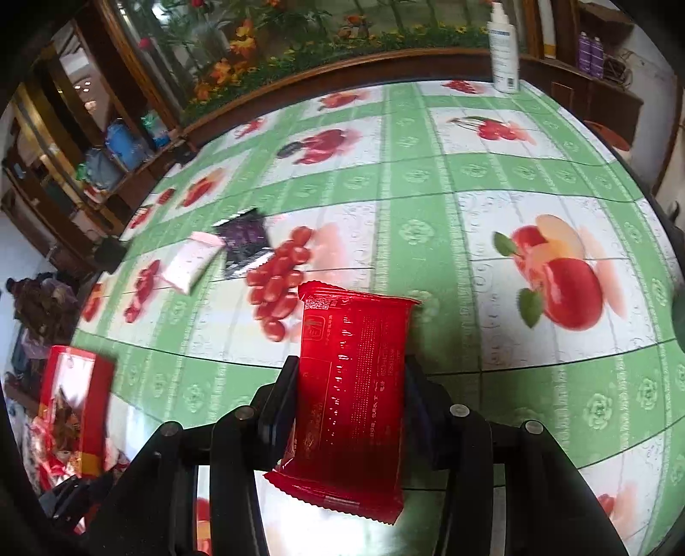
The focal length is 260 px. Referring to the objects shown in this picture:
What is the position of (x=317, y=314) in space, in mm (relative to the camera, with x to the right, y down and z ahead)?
(-15, 9, 123)

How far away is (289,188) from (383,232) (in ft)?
0.408

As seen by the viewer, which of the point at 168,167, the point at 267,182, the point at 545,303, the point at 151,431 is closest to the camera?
the point at 545,303

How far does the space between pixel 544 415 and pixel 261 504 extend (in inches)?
6.14

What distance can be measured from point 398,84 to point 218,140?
0.401 metres

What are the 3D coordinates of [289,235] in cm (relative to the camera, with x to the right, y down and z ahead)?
(-4.9, -4.8, 20.7)

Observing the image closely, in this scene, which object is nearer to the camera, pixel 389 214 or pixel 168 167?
pixel 389 214

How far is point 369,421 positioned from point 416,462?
1.39 inches

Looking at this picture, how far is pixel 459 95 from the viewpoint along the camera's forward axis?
290 mm

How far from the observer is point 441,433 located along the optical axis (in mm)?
69

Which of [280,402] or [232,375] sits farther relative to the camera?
[232,375]

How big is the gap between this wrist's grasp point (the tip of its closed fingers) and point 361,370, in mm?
20

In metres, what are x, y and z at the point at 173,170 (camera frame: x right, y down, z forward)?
(-0.430, -0.303, 0.484)

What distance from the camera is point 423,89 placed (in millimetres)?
326

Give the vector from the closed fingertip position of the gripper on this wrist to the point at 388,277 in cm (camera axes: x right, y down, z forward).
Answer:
(2.2, -4.7, 3.1)

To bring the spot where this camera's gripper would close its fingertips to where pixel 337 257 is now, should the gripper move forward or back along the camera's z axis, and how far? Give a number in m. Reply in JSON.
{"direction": "forward", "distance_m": 0.050}

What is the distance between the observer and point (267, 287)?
0.600ft

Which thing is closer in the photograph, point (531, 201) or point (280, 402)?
point (280, 402)

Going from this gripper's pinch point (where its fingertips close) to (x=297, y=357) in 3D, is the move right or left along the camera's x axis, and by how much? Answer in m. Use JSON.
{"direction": "left", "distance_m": 0.025}

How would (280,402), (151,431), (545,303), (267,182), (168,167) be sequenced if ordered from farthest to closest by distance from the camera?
(168,167), (267,182), (151,431), (545,303), (280,402)

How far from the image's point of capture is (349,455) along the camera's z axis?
0.092 metres

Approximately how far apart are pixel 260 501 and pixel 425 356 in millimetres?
124

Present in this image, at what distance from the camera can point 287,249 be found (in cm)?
19.7

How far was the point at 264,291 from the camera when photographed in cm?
18.2

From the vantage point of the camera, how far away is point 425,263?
0.158m

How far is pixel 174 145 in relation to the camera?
43.0 cm

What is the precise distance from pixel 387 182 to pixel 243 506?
228 millimetres
